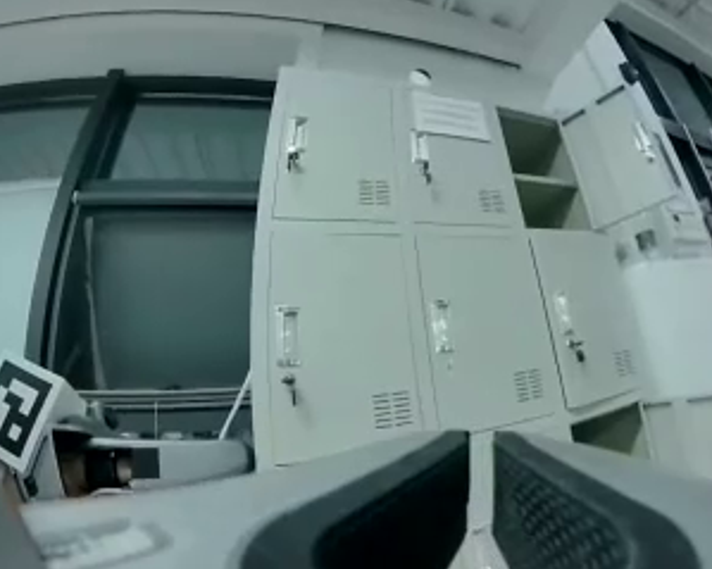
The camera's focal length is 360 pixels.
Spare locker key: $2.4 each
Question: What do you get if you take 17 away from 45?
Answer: 28

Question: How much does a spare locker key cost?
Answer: $2.4 each

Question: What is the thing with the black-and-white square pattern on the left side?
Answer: It looks like a printed visual marker, the kind cameras use for tracking.

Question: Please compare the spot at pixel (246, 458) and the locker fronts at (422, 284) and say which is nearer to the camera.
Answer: the spot at pixel (246, 458)

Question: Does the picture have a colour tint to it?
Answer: Yes, the whole picture has a cool, greenish tint.

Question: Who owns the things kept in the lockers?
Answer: I can't tell from the photo who owns whatever is in the lockers.

